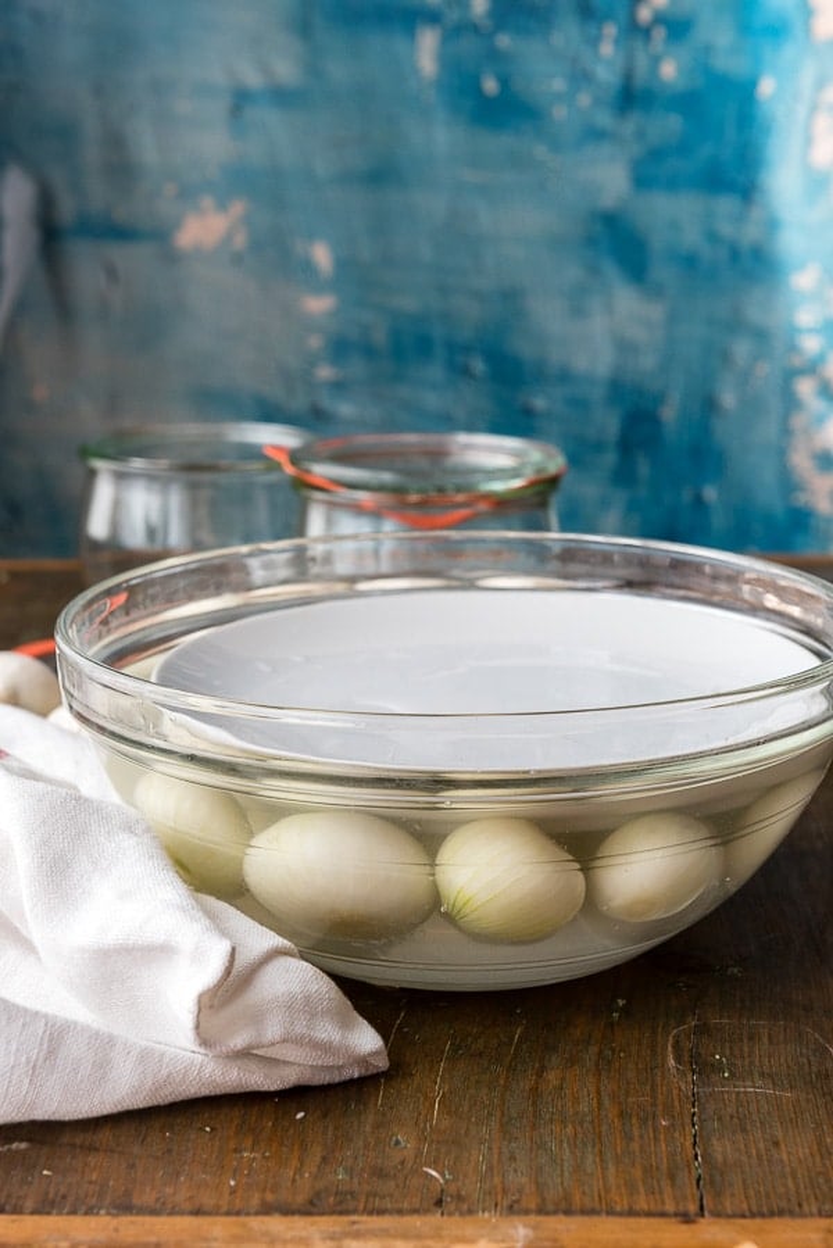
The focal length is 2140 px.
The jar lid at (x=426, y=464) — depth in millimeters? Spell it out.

nine hundred ten millimetres

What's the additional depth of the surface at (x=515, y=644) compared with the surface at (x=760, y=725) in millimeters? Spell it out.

one hundred five millimetres

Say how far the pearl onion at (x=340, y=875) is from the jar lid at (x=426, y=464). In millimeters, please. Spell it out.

three hundred seventy-two millimetres

